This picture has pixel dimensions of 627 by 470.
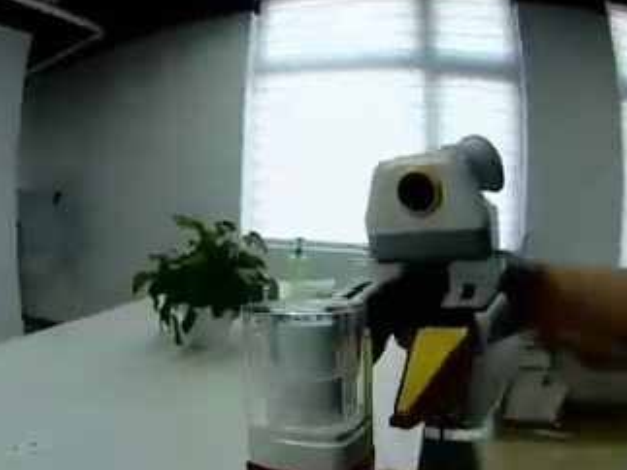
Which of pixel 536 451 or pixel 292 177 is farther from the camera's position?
pixel 292 177

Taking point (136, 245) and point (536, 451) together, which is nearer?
point (536, 451)

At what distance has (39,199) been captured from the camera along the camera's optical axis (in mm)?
3182

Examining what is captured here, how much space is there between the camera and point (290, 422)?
8.6cm

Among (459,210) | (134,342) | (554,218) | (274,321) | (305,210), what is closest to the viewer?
(274,321)

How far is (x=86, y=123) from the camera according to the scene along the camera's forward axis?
303.6 cm

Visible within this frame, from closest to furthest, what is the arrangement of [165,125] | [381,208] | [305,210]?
[381,208] < [305,210] < [165,125]

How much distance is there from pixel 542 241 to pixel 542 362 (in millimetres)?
700

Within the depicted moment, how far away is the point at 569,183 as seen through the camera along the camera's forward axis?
6.866 feet

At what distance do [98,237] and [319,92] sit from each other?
2.038 m

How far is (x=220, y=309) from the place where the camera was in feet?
3.358

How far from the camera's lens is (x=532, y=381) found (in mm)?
1908

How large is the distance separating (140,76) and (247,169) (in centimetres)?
126.1

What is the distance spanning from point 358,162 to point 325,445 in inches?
98.37

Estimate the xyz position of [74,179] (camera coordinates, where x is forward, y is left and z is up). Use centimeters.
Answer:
(306.4, 201.3, 52.7)

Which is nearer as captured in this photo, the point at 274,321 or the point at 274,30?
the point at 274,321

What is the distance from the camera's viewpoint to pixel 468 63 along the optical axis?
227.3cm

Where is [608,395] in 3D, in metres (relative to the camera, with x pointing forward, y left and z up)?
(1.925, -1.848, -0.920)

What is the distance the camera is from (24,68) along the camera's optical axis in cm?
244.1

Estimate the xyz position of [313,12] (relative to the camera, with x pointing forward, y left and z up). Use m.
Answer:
(2.545, -0.003, 1.540)

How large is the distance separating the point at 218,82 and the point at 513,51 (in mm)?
1968

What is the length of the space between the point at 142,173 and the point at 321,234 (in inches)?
56.23

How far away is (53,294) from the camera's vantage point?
3.171m
